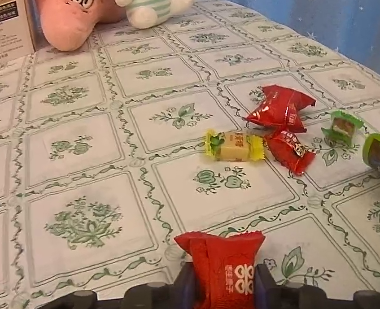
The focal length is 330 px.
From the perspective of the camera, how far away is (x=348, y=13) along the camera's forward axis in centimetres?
75.8

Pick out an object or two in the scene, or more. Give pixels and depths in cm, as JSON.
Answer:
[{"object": "red candy", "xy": [224, 292], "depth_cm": 13.1}, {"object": "tabletop", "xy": [79, 157], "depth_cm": 26.2}]

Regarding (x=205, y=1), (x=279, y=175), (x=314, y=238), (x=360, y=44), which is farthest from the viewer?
(x=360, y=44)

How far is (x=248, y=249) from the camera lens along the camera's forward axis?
0.481 ft

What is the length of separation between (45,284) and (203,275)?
0.336 ft

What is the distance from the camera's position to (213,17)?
52.9 cm

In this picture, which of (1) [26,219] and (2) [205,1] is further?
(2) [205,1]

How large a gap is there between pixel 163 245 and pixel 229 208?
5.0 centimetres

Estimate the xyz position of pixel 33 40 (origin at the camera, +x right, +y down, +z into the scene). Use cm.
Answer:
(-24.4, -18.0, 46.1)

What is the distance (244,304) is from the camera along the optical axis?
5.00 inches

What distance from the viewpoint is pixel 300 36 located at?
44.6 centimetres

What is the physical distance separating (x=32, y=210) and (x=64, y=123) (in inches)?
4.13

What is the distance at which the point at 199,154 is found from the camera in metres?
0.26

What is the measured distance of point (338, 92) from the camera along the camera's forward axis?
33.5 cm

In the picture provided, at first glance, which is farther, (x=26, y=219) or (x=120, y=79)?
(x=120, y=79)

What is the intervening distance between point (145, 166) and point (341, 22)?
76.5cm

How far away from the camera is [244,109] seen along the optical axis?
30.8 centimetres

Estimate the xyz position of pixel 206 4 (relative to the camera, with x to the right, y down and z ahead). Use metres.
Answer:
(0.026, -0.293, 0.608)
